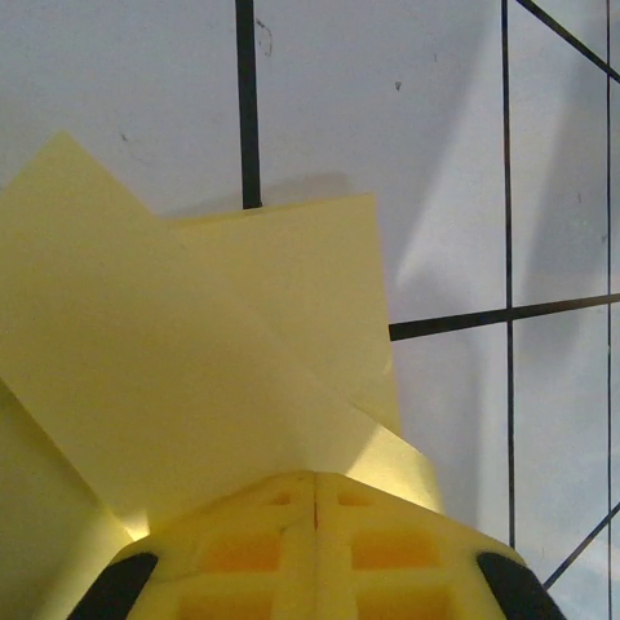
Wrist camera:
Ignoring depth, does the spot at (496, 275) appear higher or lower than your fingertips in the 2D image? higher
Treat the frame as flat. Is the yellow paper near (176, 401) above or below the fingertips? above
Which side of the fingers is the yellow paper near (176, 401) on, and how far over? left 1.9 cm
